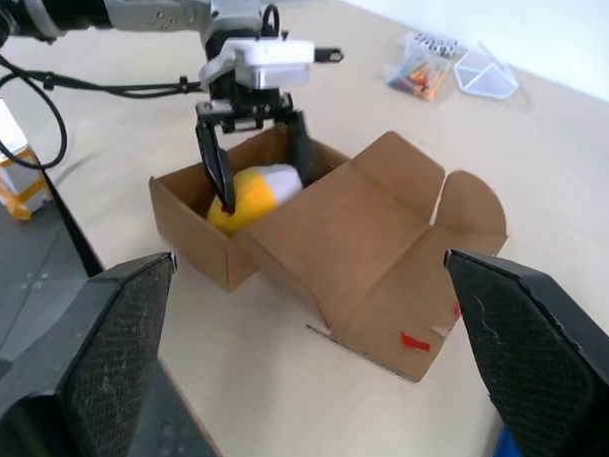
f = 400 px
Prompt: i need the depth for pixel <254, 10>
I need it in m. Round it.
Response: 0.30 meters.

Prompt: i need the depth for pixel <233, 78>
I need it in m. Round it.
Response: 0.28 meters.

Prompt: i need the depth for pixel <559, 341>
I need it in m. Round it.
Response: 0.06 meters.

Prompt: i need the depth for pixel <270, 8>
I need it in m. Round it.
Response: 0.30 meters.

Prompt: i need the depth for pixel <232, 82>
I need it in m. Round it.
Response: 0.28 meters.

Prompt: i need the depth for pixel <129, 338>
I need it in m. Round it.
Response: 0.07 meters.

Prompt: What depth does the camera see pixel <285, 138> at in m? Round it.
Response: 0.36 meters.

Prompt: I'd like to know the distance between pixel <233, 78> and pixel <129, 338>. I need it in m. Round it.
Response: 0.24 meters.

